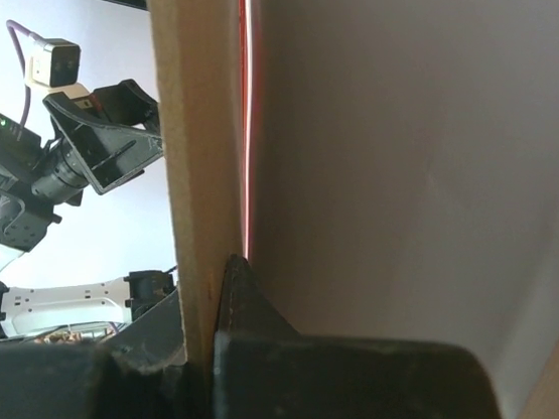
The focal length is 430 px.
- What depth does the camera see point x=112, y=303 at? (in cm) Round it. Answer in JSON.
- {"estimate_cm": 67}
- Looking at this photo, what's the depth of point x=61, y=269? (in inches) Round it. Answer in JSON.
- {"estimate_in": 39}
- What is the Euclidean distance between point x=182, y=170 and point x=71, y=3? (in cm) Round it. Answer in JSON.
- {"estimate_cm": 85}
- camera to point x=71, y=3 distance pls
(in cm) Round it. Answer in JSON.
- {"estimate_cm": 75}
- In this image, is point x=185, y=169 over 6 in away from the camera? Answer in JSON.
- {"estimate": false}
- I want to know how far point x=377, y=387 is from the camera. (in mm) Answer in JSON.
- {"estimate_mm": 33}
